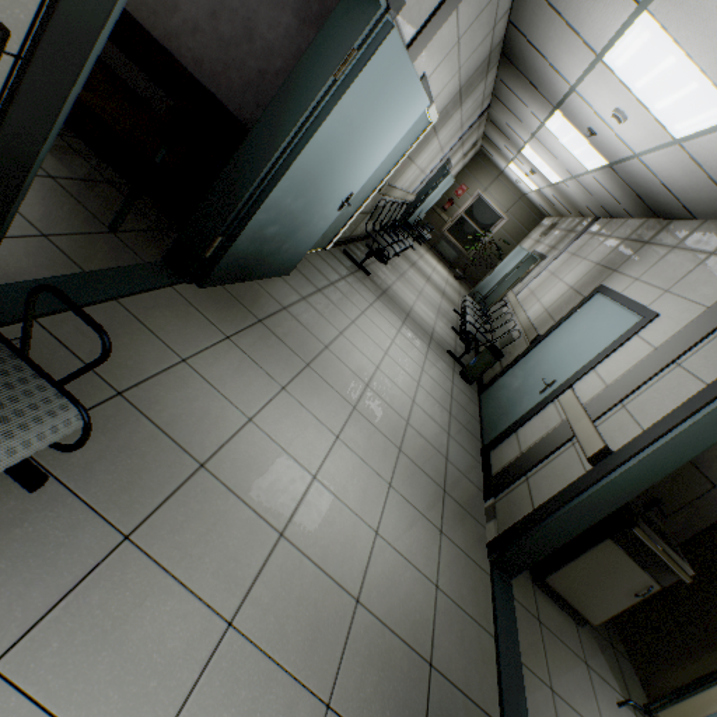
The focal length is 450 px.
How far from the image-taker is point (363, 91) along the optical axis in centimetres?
275

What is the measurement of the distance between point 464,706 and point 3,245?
10.5ft

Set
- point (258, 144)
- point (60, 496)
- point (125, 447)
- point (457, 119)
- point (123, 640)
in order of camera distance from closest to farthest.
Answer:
point (123, 640)
point (60, 496)
point (125, 447)
point (258, 144)
point (457, 119)

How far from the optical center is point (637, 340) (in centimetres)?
390

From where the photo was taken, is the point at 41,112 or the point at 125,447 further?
the point at 125,447

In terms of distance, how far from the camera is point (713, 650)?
299cm

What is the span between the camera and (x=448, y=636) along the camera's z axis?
246 cm

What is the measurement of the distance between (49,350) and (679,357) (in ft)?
13.0

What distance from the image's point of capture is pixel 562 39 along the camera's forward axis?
3.99 meters

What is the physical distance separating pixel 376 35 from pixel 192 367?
213 cm

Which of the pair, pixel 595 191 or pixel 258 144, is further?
pixel 595 191

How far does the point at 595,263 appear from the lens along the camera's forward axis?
254 inches

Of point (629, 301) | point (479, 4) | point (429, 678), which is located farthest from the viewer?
point (629, 301)

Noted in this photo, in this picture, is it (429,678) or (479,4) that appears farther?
(479,4)

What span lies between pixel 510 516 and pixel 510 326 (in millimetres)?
4757

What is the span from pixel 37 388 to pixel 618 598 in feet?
13.1

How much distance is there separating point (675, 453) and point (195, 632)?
2845 mm

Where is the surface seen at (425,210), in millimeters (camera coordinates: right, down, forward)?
(1901, -4129, 12360)

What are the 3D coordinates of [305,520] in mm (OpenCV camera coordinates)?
(-263, 840, 2363)

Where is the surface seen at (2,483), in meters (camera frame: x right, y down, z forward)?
(-1.17, 0.41, 1.57)

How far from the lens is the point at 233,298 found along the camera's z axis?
11.4 feet

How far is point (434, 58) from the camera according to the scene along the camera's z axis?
12.2 feet

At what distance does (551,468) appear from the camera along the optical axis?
3.55 m
